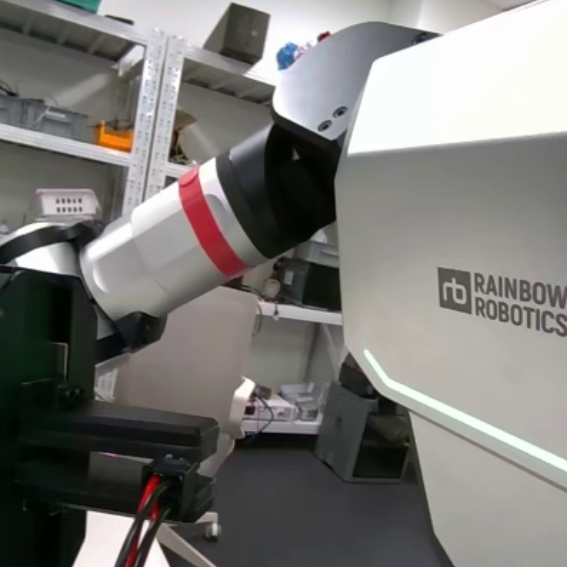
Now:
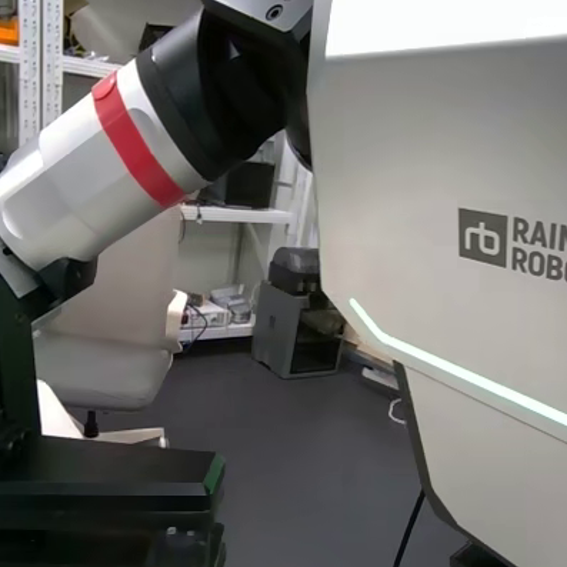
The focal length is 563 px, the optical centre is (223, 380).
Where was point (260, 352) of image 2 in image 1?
[324, 451]
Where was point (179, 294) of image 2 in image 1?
[247, 382]
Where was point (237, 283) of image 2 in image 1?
[308, 381]
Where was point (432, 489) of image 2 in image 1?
[433, 533]
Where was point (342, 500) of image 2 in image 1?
out of view
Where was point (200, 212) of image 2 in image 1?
[277, 309]
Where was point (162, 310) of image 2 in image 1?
[229, 395]
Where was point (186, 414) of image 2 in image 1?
[241, 502]
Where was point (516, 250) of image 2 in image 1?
[477, 299]
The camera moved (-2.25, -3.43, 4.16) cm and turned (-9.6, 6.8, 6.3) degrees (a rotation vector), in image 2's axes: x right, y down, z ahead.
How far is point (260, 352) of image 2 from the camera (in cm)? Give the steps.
In image 1: (324, 451)
Lens distortion: small
Corrected for the turn = (324, 451) rotated by (9.6, -6.8, -6.3) degrees = (258, 348)
Parallax in y = 348 - 352 = -4 px, too small to triangulate
Depth ≈ 338.5 cm
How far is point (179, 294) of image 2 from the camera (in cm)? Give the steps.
In image 1: (247, 382)
Lens distortion: small
Corrected for the turn = (247, 382) rotated by (9.6, -6.8, -6.3) degrees = (175, 288)
Parallax in y = 288 - 294 = -6 px, too small to triangulate
Depth ≈ 187.9 cm
